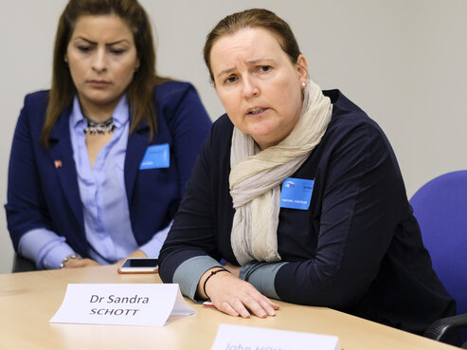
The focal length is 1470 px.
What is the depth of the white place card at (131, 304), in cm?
292.9
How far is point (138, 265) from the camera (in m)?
3.381
